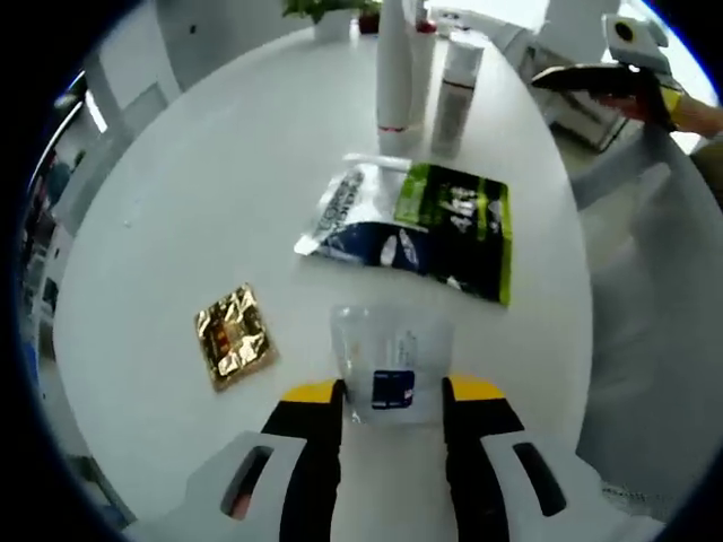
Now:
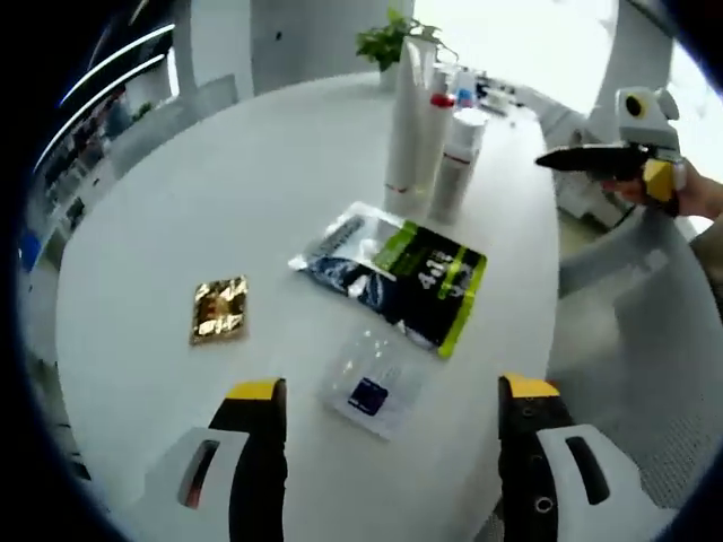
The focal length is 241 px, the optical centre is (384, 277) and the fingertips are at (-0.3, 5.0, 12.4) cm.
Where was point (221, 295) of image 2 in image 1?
[226, 318]
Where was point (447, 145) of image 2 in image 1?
[448, 71]
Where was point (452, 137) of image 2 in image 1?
[451, 62]
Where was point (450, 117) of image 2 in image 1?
[440, 43]
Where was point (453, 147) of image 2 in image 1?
[454, 73]
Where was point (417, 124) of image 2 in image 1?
[408, 56]
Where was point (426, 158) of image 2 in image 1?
[418, 91]
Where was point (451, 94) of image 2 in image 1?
[429, 19]
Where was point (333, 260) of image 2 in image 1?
[348, 227]
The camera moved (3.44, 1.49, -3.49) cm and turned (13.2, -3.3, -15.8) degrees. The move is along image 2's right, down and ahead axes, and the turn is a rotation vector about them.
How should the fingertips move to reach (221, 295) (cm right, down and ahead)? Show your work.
Same point in image 1: (226, 318)
Lens distortion: too large to triangulate
Estimated depth ≈ 18.5 cm
Right of the camera ≈ -15.2 cm
Down from the camera ≈ 1.7 cm
Offset = (right, down, depth) - fingertips = (-15.2, 1.7, 18.5) - (-0.3, 5.0, 12.4) = (-14.9, -3.3, 6.1) cm
Would the fingertips close on that exact spot? no
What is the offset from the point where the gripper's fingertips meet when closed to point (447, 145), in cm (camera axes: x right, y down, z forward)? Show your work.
Same point in image 1: (448, 71)
Lens distortion: too large to triangulate
Estimated depth ≈ 19.0 cm
Right of the camera ≈ 5.8 cm
Down from the camera ≈ -12.1 cm
Offset = (right, down, depth) - fingertips = (5.8, -12.1, 19.0) - (-0.3, 5.0, 12.4) = (6.1, -17.1, 6.6) cm
Would the fingertips close on that exact spot? no
